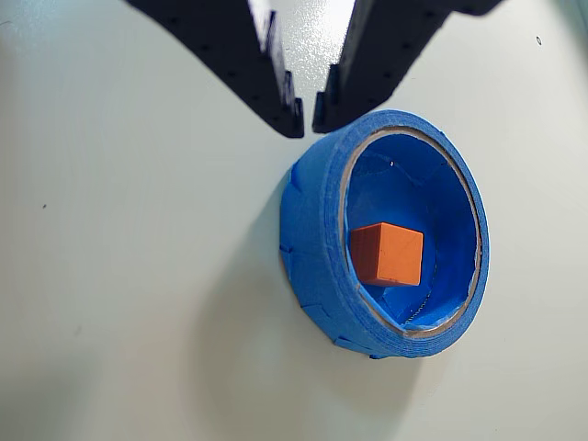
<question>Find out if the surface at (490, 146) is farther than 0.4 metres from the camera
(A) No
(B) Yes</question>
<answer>(A) No</answer>
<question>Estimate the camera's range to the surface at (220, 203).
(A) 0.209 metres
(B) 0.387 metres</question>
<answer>(A) 0.209 metres</answer>
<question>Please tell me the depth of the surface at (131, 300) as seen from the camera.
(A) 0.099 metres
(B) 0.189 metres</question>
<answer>(B) 0.189 metres</answer>
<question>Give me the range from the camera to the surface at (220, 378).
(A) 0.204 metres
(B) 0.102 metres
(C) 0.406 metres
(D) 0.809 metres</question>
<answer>(A) 0.204 metres</answer>
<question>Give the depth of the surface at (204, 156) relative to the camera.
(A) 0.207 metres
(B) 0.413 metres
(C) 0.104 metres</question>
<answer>(A) 0.207 metres</answer>
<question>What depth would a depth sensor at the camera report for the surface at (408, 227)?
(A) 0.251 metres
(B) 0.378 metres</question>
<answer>(A) 0.251 metres</answer>
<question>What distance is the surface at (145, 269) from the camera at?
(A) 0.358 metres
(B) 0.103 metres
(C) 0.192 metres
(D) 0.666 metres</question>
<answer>(C) 0.192 metres</answer>
